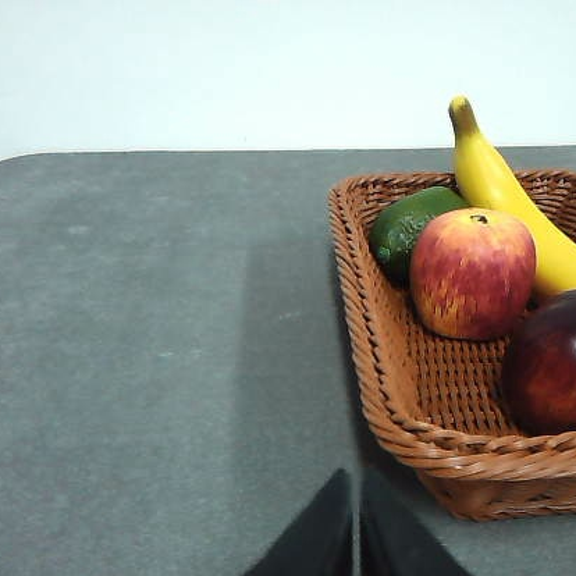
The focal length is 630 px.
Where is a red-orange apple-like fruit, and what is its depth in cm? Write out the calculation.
Position in the image: (472, 272)
Edges: (462, 339), (481, 209)
Size in the image = sqrt((481 - 462)^2 + (339 - 209)^2) = 131 px
Real size: about 7.2 cm
Distance from the camera = focal length * real size / size in the image = 630 * 7.2 / 131 = 34.6 cm
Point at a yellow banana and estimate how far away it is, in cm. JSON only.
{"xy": [487, 181], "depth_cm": 41.0}
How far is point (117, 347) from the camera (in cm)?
37.3
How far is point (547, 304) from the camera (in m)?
0.29
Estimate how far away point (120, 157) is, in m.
0.67
